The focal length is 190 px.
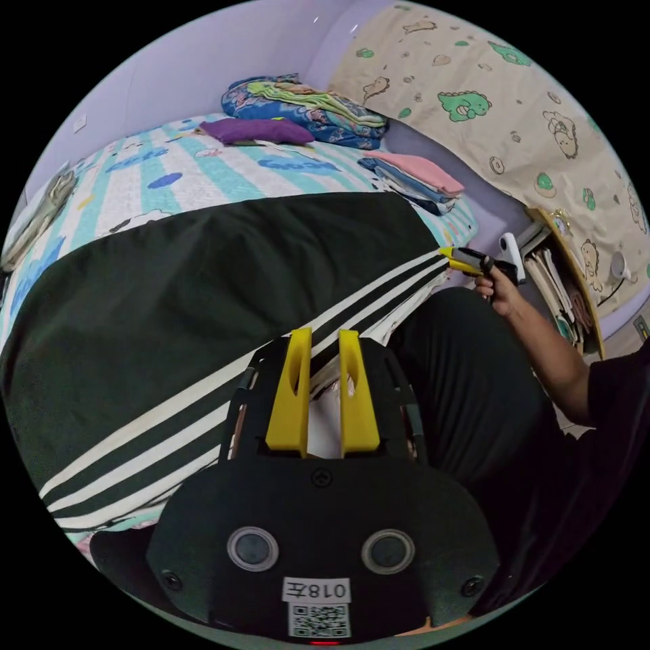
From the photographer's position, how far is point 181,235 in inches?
9.56

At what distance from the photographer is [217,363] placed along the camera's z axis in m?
0.203

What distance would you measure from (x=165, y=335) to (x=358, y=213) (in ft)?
1.569

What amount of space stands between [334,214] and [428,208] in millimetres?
726

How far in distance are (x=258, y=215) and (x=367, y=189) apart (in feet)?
2.038

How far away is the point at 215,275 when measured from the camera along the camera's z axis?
0.242 meters

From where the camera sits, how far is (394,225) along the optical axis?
0.458 metres

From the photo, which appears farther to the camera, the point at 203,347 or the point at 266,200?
the point at 266,200

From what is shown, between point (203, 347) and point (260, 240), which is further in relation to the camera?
point (260, 240)

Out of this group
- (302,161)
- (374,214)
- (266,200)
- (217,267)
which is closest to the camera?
(217,267)

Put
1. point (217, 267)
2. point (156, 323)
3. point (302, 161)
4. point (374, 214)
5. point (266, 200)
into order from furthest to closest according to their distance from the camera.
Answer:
1. point (302, 161)
2. point (374, 214)
3. point (266, 200)
4. point (217, 267)
5. point (156, 323)

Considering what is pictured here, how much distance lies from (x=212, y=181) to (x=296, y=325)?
53.2cm

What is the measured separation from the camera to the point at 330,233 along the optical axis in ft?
1.172

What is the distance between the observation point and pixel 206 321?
0.218 metres

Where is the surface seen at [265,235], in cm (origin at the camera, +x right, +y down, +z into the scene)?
(-10.7, -16.3, 29.6)

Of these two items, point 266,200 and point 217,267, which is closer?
point 217,267

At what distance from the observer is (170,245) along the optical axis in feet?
0.759

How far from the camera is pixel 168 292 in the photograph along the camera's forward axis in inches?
8.16

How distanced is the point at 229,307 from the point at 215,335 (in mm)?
43

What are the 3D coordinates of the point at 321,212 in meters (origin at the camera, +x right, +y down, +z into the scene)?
(-0.012, -0.260, 0.373)

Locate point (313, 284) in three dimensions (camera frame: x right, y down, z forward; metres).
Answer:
(-0.020, -0.071, 0.291)

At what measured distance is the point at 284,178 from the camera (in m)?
0.489

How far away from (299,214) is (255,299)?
0.221 metres
